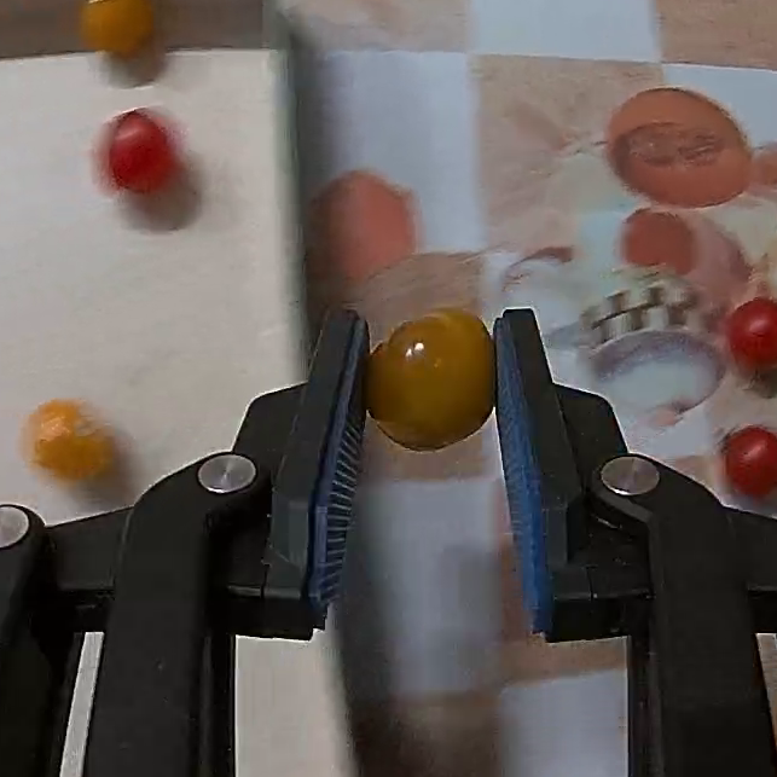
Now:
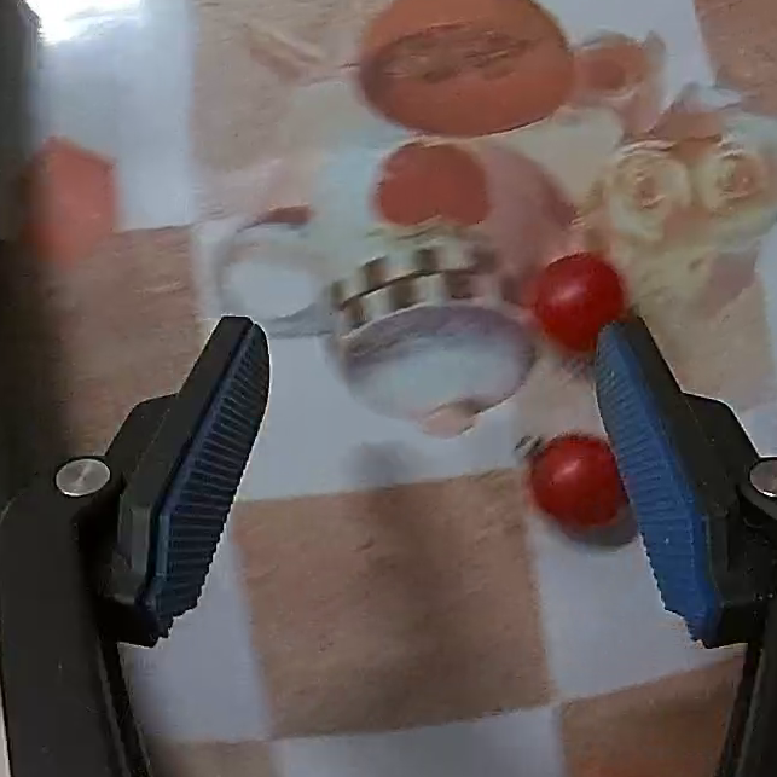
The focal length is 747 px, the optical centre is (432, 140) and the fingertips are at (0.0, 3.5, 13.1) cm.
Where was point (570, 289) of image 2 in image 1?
[757, 322]
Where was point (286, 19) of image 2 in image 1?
[550, 100]
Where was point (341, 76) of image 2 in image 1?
[594, 151]
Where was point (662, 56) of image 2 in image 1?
out of view
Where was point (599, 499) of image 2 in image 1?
[773, 476]
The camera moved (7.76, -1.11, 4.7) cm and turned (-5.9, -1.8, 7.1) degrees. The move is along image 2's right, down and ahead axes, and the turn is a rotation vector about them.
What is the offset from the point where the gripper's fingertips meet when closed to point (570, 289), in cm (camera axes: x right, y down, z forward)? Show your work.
In image 1: (757, 322)
Lens distortion: too large to triangulate
Depth ≈ 14.9 cm
Right of the camera = (x - centre x) · depth / focal length = (570 - 432) · 14.9 / 747 = 2.8 cm
Down from the camera = (y - centre y) · depth / focal length = (289 - 140) · 14.9 / 747 = 3.0 cm
From the fingertips = (right, down, depth) - fingertips = (2.8, 3.0, 14.9) - (0.0, 3.5, 13.1) = (2.8, -0.5, 1.8) cm
Between the fingers? no
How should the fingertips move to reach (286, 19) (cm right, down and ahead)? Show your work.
In image 1: (550, 100)
Lens distortion: small
Without the rotation = (550, 100) rotated by (5.9, 1.8, -7.1) degrees = (565, 6)
Shift in x = 565 - 286 = 279 px
Pixels from centre = 565 - 432 = 133 px
Depth = (focal length · move right - pixels from centre · move ahead) / shift = (747 · 7.76 - 133 · 4.7) / 279 = (5796.72 - 625.1) / 279 = 5171.62 / 279 = 18.5 cm
Right of the camera = (x - centre x) · depth / focal length = (286 - 432) · 18.5 / 747 = -3.6 cm
Down from the camera = (y - centre y) · depth / focal length = (19 - 140) · 18.5 / 747 = -3.0 cm
From the fingertips = (right, down, depth) - fingertips = (-3.6, -3.0, 18.5) - (0.0, 3.5, 13.1) = (-3.6, -6.5, 5.4) cm
Between the fingers? no
